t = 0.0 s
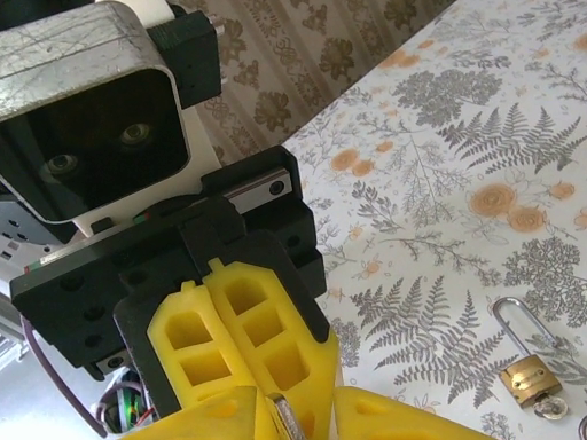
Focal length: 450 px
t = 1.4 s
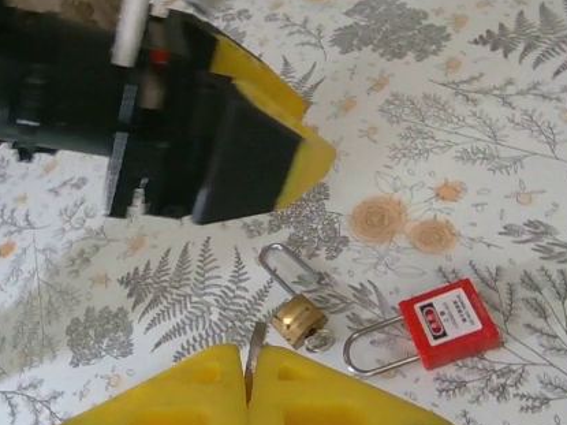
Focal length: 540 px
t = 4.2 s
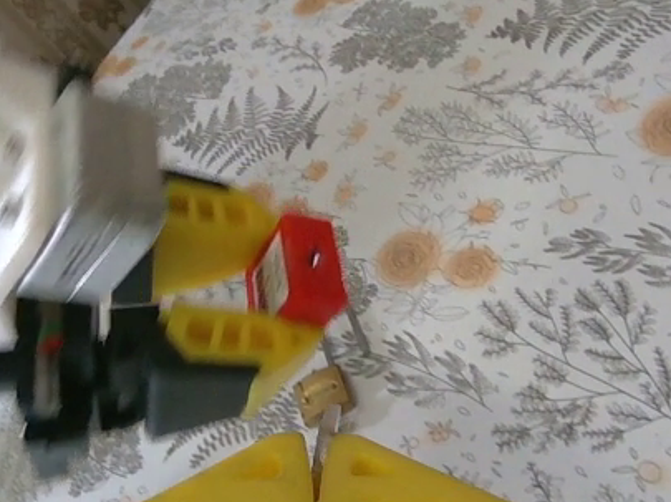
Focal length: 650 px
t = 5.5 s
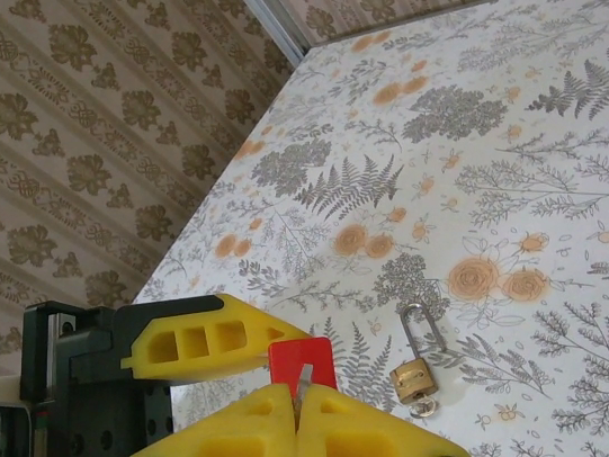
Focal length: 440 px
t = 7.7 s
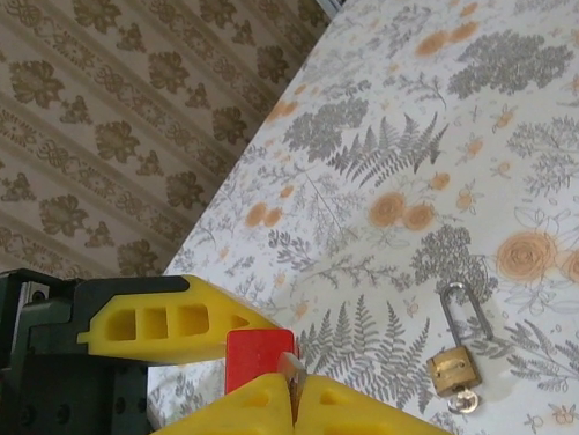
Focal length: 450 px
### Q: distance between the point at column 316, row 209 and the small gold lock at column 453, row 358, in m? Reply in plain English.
roughly 0.257 m

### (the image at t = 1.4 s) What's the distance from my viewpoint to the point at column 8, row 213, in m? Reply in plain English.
0.566 m or so.

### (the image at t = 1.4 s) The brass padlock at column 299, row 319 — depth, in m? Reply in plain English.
It's roughly 0.363 m from the lens.

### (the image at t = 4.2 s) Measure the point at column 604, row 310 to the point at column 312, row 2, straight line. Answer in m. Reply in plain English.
My estimate is 0.418 m.

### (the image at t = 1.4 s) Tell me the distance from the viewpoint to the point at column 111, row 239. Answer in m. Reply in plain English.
About 0.487 m.

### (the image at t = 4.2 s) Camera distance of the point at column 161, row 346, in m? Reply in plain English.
I'd estimate 0.199 m.

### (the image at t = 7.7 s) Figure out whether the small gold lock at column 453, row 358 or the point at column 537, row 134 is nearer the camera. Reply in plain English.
Closer: the small gold lock at column 453, row 358

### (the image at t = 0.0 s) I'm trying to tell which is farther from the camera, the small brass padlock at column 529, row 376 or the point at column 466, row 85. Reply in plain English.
The point at column 466, row 85, it's more distant.

